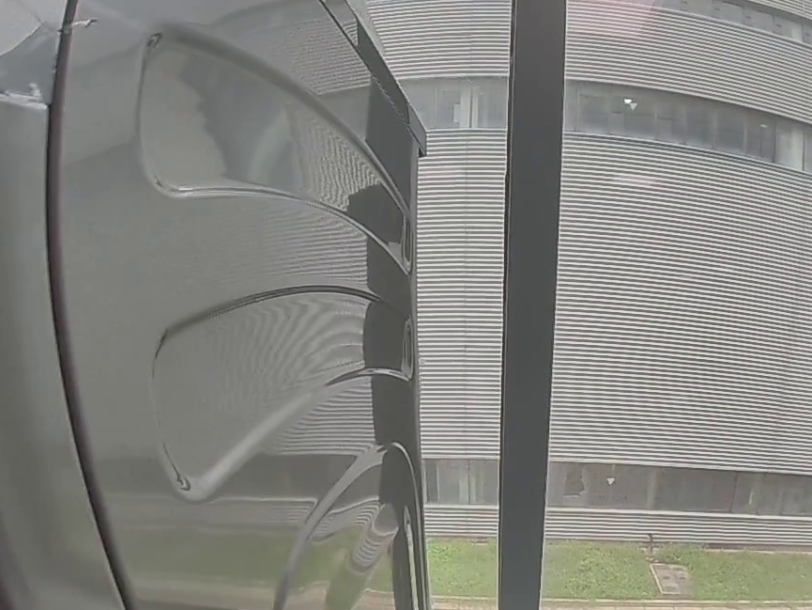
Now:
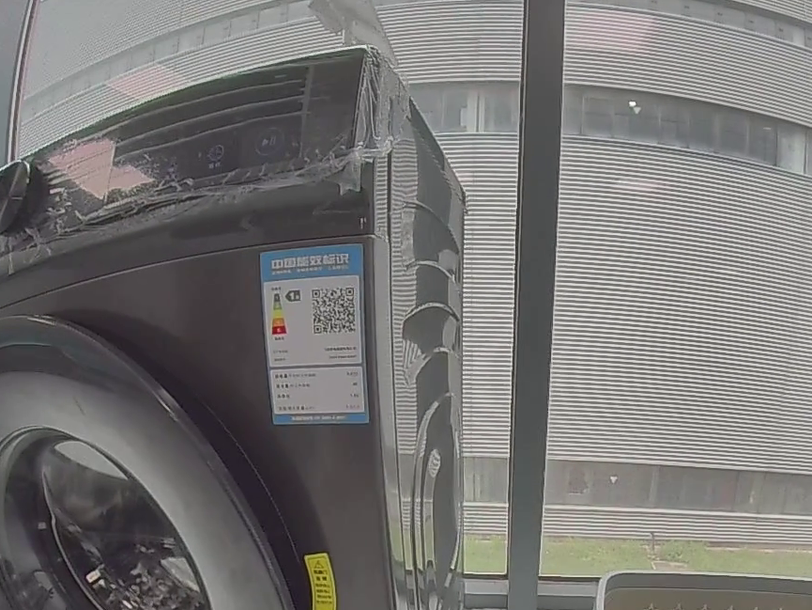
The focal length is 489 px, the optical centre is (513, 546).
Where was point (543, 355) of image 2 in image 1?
[541, 357]
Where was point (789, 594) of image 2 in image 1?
out of view
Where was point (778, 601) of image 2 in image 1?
out of view
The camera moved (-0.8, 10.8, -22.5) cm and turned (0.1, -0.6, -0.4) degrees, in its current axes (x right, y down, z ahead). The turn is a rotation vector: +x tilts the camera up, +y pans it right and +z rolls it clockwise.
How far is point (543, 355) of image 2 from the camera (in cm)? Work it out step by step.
In image 1: (541, 357)
Lens distortion: small
Corrected for the turn = (541, 357) rotated by (-0.1, 0.6, 0.4) degrees = (547, 358)
Disparity in x = 547 − 543 = 4 px, too small to triangulate
Depth ≈ 86.8 cm
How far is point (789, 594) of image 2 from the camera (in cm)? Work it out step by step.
In image 1: out of view, so can't triangulate
Depth ≈ 65.0 cm
